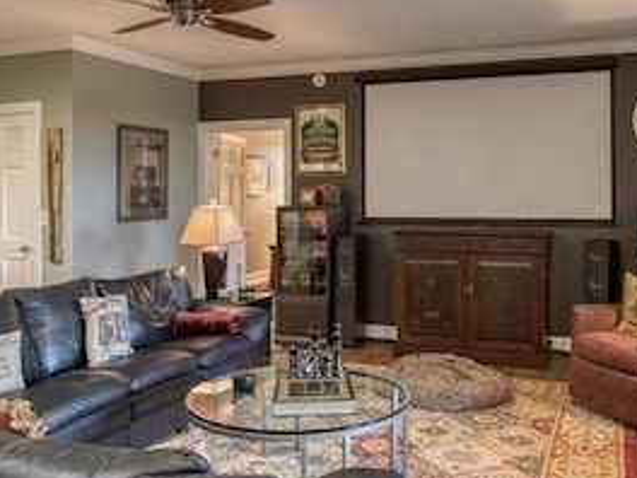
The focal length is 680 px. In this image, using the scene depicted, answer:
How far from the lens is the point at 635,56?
5.45m

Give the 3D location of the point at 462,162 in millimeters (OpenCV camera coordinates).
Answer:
(1350, -712, 6164)

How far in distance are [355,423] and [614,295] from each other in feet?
11.6

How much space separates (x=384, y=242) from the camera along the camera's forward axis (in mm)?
6581

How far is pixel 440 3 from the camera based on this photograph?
4499 mm

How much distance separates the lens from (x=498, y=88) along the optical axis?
5942mm

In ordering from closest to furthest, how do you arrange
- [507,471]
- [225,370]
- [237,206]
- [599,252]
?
[507,471], [225,370], [599,252], [237,206]

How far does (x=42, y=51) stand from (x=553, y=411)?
4.89m

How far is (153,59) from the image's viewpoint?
21.4ft

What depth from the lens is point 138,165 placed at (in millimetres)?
6498

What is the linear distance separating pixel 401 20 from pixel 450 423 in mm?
2892

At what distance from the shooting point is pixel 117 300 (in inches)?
165

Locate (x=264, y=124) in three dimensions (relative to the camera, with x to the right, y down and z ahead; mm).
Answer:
(-527, -1194, 7024)

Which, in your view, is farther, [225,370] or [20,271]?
[20,271]

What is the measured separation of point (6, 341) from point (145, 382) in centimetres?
71

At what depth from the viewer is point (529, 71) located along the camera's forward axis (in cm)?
577

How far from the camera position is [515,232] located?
18.2ft

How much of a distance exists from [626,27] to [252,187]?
5.88 metres

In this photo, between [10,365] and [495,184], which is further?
[495,184]

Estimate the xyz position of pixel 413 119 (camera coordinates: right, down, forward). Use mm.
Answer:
(924, -1139, 6317)

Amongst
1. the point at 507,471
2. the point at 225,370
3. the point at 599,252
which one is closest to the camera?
the point at 507,471

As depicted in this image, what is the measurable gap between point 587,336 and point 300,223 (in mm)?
3001

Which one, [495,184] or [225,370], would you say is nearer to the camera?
[225,370]
